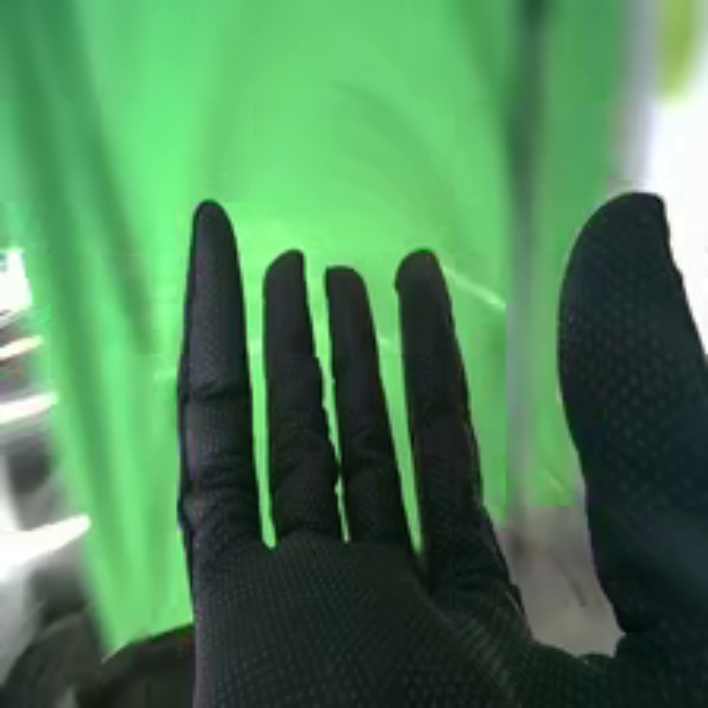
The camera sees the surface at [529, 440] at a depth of 129.7 cm.
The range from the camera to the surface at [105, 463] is 110.1 cm.
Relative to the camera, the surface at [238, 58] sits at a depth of 100.6 cm.
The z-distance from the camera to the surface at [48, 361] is 103.2 cm.
